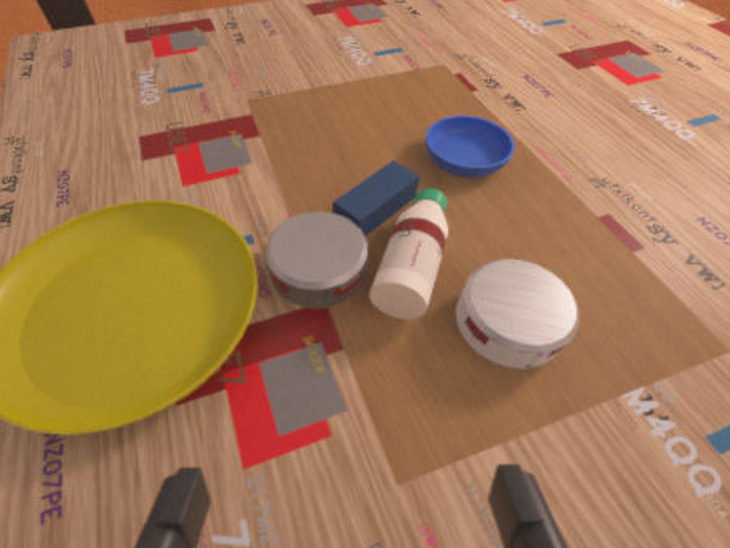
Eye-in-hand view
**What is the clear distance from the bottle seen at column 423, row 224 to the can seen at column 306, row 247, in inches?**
0.5 in

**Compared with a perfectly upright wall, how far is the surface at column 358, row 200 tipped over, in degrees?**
90 degrees

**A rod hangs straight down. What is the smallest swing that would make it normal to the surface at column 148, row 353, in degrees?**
0 degrees

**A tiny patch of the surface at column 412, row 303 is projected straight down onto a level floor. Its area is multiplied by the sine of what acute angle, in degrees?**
0 degrees

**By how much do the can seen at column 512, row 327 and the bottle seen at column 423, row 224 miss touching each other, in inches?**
0.9 in

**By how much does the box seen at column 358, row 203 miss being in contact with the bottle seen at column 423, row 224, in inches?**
0.5 in

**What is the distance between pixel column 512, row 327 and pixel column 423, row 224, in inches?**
4.2 in

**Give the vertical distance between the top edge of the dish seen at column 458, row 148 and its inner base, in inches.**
0.7 in

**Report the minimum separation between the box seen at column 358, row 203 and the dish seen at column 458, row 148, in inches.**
1.7 in

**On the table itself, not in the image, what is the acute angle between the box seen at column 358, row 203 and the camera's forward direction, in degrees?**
39 degrees

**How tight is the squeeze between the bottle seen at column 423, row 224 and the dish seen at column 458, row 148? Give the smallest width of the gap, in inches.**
2.5 in

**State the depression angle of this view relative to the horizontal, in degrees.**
52 degrees

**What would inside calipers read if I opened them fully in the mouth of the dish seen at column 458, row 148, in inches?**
3.5 in

